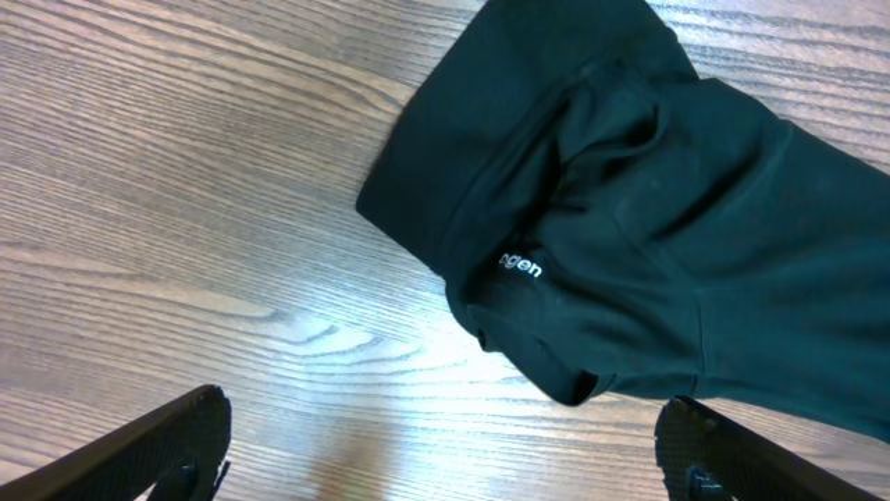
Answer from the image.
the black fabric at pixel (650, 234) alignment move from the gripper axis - right by 12.0 centimetres, down by 3.5 centimetres
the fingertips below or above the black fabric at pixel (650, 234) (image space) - below
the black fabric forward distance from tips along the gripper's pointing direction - 17.1 centimetres
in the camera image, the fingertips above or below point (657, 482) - above
